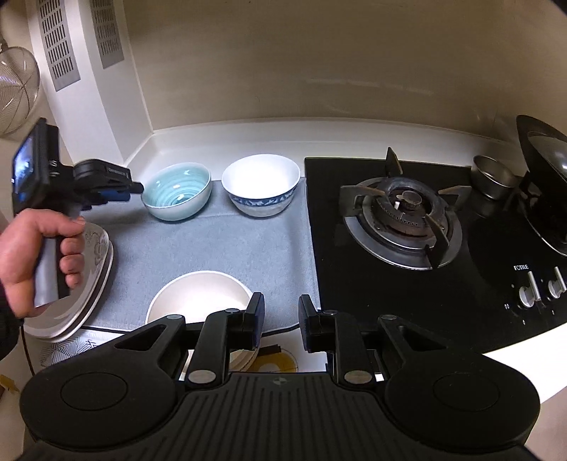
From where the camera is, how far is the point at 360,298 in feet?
0.993

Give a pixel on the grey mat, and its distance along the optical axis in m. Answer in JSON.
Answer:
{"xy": [226, 244], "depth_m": 0.368}

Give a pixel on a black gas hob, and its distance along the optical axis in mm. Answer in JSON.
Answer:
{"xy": [417, 219], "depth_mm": 333}

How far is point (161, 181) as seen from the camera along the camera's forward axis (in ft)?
1.382

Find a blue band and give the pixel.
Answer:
(264, 202)

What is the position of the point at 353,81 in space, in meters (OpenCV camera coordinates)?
(0.147, -0.329, 0.465)

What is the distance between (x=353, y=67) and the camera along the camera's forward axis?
442 millimetres

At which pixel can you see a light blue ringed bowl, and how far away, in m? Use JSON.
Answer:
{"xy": [177, 195], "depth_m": 0.438}

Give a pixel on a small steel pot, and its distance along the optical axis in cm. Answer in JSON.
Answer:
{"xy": [495, 177], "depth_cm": 42.6}

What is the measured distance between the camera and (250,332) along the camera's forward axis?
0.318ft

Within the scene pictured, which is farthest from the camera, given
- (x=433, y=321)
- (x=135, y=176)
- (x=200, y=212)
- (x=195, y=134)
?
(x=195, y=134)

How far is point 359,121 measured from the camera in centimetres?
52.5

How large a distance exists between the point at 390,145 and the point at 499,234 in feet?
1.025

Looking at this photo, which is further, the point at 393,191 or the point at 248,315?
the point at 393,191

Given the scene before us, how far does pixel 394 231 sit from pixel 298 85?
354mm

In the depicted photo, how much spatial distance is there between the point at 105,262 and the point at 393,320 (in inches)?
14.51

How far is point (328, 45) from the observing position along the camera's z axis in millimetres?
410

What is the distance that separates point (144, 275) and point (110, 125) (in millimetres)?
306

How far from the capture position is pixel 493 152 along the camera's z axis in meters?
0.519

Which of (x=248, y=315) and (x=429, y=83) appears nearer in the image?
(x=248, y=315)

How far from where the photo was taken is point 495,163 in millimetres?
434

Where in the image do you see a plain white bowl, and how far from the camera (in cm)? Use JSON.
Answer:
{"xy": [198, 297], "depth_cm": 28.7}

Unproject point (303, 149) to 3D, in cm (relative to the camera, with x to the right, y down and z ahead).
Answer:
(4.4, -19.2, 54.2)
